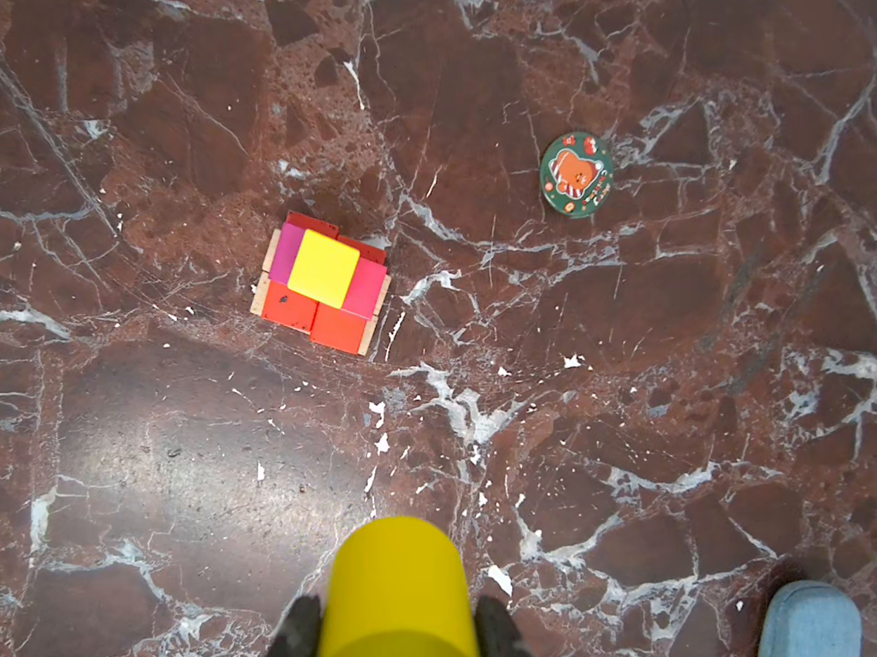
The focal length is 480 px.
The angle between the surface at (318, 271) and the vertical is 89°.
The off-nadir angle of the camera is 14°.
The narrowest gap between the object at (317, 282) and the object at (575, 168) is 11 cm.
